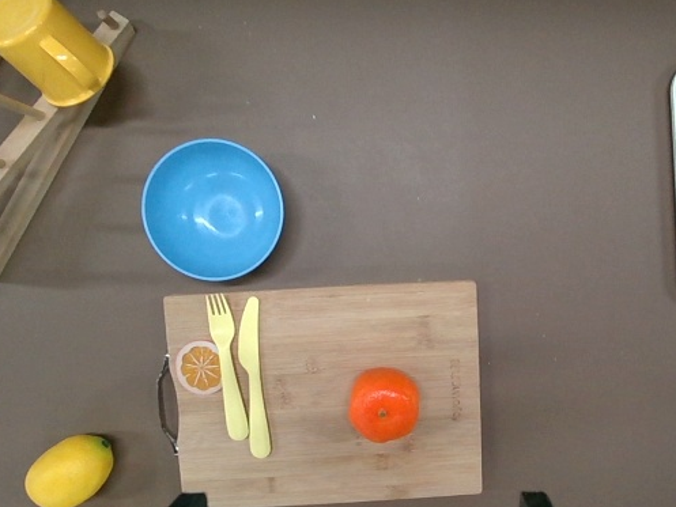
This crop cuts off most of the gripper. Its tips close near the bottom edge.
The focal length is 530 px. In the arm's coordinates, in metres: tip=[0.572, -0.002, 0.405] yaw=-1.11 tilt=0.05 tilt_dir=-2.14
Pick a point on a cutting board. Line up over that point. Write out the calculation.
Cutting board: pixel (323, 435)
Spot straight below the gripper: (379, 314)
Gap right in the picture ~ -0.064 m
Gap up in the picture ~ -0.130 m
Picture right, in the arm's axes = (cos(yaw), sin(yaw)) = (cos(-1.11), sin(-1.11)) = (0.445, -0.896)
Picture up, in the arm's axes = (-sin(yaw), cos(yaw)) = (0.896, 0.445)
Move = gap right * picture right + gap up * picture up = -0.064 * (0.445, -0.896) + (-0.130) * (0.896, 0.445) = (-0.145, -0.001) m
Goal = tip + move = (0.572, -0.002) + (-0.145, -0.001) = (0.427, -0.003) m
Distance to move = sqrt((-0.145)**2 + (-0.001)**2) = 0.145 m
Lined up before the move (within 0.02 m)? 0.145 >= 0.02, so no
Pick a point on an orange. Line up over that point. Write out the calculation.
Orange: pixel (382, 404)
Spot straight below the gripper: (379, 314)
Gap right in the picture ~ 0.002 m
Gap up in the picture ~ -0.079 m
Picture right, in the arm's axes = (cos(yaw), sin(yaw)) = (cos(-1.11), sin(-1.11)) = (0.445, -0.896)
Picture up, in the arm's axes = (-sin(yaw), cos(yaw)) = (0.896, 0.445)
Move = gap right * picture right + gap up * picture up = 0.002 * (0.445, -0.896) + (-0.079) * (0.896, 0.445) = (-0.070, -0.037) m
Goal = tip + move = (0.572, -0.002) + (-0.070, -0.037) = (0.502, -0.039) m
Distance to move = sqrt((-0.070)**2 + (-0.037)**2) = 0.079 m
Lined up before the move (within 0.02 m)? 0.079 >= 0.02, so no
